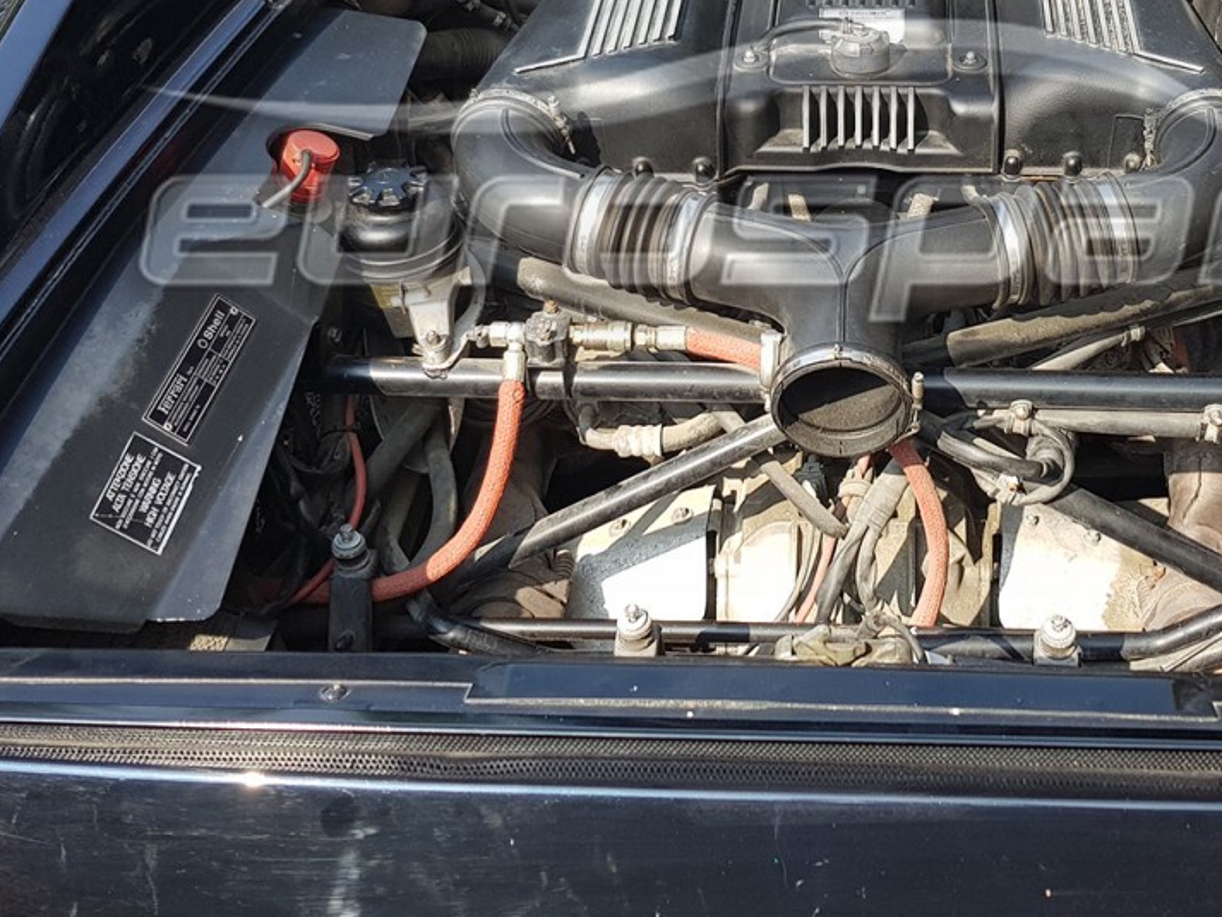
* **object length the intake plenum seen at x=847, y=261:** 0.56 meters
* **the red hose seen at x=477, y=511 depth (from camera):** 1.75 meters
